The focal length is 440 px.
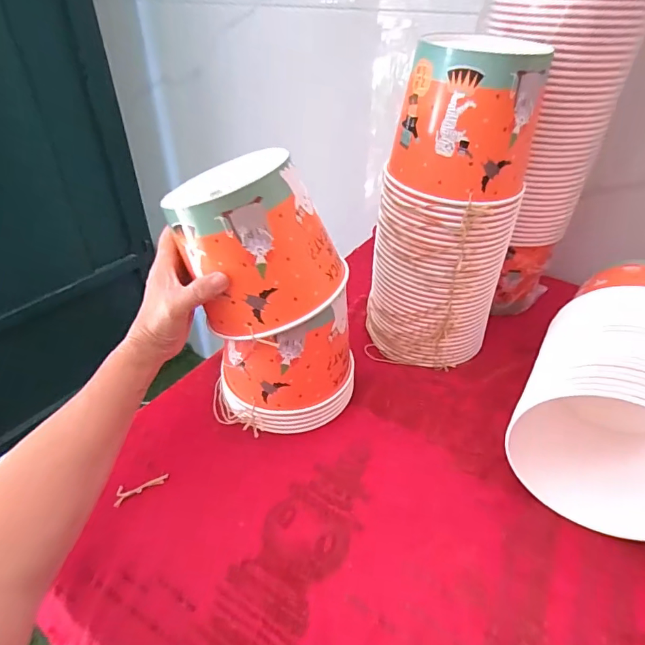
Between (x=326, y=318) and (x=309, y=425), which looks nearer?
(x=326, y=318)

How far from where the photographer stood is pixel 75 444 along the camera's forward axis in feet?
1.198

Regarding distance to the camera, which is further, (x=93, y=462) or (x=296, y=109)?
(x=296, y=109)

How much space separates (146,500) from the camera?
17.43 inches

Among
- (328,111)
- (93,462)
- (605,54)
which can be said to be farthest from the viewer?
(328,111)

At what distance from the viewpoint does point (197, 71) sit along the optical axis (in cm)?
110.2

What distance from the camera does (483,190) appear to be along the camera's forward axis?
0.457m

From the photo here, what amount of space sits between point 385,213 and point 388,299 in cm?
11.6

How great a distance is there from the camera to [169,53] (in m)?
1.118

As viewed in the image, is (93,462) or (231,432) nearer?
(93,462)

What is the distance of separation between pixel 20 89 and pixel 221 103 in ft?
2.109

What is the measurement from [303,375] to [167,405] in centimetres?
19.1

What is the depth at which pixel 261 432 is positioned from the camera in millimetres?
503

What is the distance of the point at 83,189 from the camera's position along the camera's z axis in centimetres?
140.8

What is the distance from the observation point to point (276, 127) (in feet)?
3.685

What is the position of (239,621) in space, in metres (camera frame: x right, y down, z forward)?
(-0.068, 0.246, 0.361)

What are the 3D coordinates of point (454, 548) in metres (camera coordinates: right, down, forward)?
(0.124, 0.212, 0.412)

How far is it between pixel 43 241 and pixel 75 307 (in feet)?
0.787

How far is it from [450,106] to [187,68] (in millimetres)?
932

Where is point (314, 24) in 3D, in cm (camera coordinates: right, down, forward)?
(-1.8, -66.8, 98.6)

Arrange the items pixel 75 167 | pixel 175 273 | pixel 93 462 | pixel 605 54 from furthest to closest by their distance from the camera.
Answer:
pixel 75 167
pixel 605 54
pixel 175 273
pixel 93 462

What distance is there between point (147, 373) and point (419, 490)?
0.296 m

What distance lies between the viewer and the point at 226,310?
1.403ft
